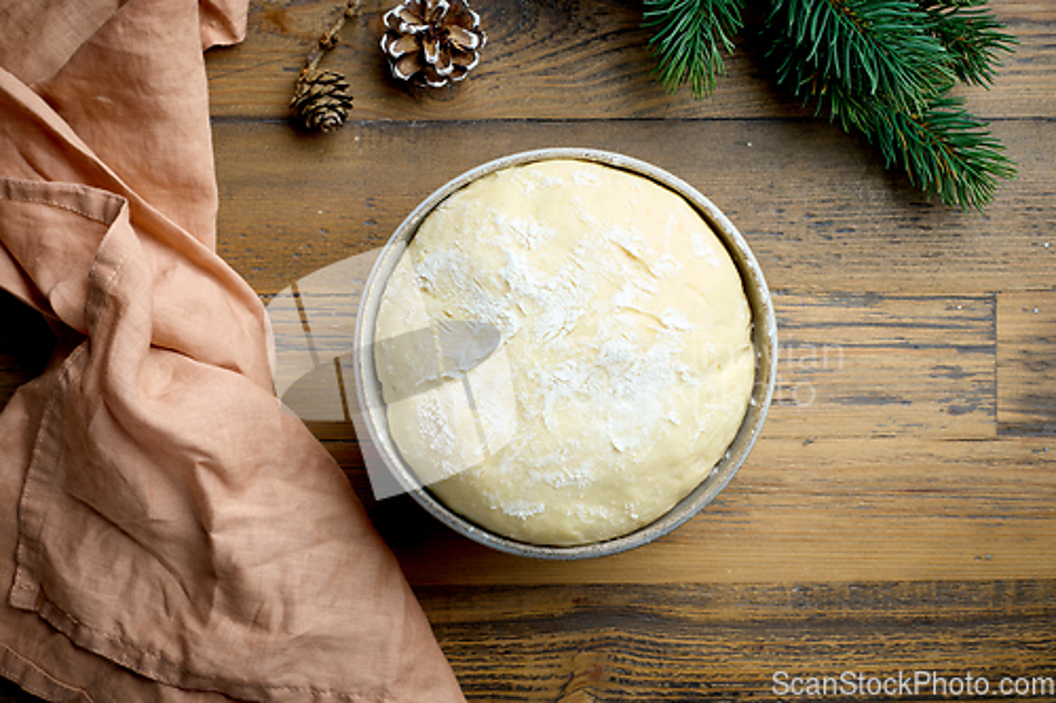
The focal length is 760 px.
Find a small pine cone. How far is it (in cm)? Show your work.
Pixel: (322, 100)
Opposite edges: (313, 70), (332, 129)
Apparent size = sqrt((332 - 313)^2 + (129 - 70)^2) = 62 px
Physical size ≈ 4.0 cm
Distance from the camera = focal length * physical size / apparent size = 760 * 4.0 / 62 = 49.0 cm
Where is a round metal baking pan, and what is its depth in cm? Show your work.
Pixel: (676, 511)
Opposite edges: (355, 381), (774, 347)
Apparent size = sqrt((774 - 355)^2 + (381 - 347)^2) = 420 px
Physical size ≈ 23.5 cm
Distance from the camera = focal length * physical size / apparent size = 760 * 23.5 / 420 = 42.5 cm
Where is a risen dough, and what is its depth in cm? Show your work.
Pixel: (567, 351)
Opposite edges: (533, 541), (600, 165)
Apparent size = sqrt((600 - 533)^2 + (541 - 165)^2) = 382 px
Physical size ≈ 20.0 cm
Distance from the camera = focal length * physical size / apparent size = 760 * 20.0 / 382 = 39.8 cm
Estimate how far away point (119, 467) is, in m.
0.424
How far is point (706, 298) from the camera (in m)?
0.404
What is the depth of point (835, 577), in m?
0.516
